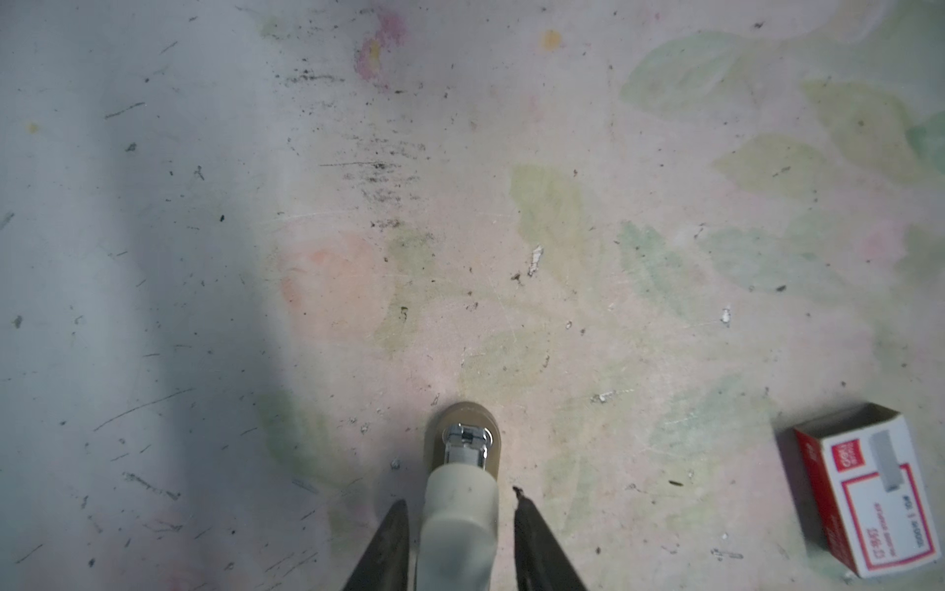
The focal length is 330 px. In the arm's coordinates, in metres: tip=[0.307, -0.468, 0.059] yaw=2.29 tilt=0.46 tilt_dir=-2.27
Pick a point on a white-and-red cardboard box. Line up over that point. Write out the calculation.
White-and-red cardboard box: pixel (851, 446)
Where the gripper would land: (457, 514)
Error right in the picture ≈ 0.143 m
Error up in the picture ≈ 0.007 m
Picture right, in the arm's axes = (cos(yaw), sin(yaw)) = (cos(2.29), sin(2.29)) = (-0.659, 0.752)
Picture up, in the arm's axes = (-sin(yaw), cos(yaw)) = (-0.752, -0.659)
Move = error right * picture right + error up * picture up = 0.143 * (-0.659, 0.752) + 0.007 * (-0.752, -0.659) = (-0.100, 0.103) m
Goal = tip + move = (0.307, -0.468) + (-0.100, 0.103) = (0.207, -0.365) m
Distance to move = sqrt((-0.100)^2 + 0.103^2) = 0.144 m
Lined up already (within 0.02 m)? 0.144 >= 0.02, so no
